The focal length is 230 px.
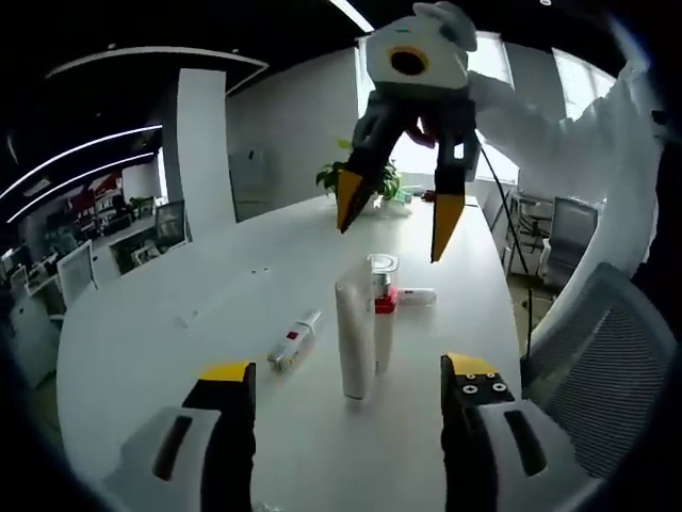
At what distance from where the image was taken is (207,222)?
2550 mm

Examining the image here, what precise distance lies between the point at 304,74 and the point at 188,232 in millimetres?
2636

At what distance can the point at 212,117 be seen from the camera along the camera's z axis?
218.6 cm

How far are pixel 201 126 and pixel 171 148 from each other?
0.51 meters

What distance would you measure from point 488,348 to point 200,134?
128.01 inches

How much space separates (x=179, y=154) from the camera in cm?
195.7

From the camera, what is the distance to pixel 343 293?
5.64 inches

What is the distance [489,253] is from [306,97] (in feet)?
9.93

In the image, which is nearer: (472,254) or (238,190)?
(472,254)

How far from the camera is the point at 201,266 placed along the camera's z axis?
2.033 feet

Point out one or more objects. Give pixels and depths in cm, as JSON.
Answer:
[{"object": "white tube", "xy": [355, 339], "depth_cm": 16.6}, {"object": "fallen tube", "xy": [295, 341], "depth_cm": 30.0}]

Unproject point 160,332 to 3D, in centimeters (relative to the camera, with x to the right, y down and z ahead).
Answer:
(-38.2, 15.7, 32.8)

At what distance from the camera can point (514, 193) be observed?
1623 mm

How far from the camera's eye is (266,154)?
3.07 meters

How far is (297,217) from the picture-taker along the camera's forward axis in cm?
110.5

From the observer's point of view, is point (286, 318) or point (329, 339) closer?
point (329, 339)

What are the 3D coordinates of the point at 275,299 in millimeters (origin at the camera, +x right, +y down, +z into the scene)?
(-145, 89, 448)
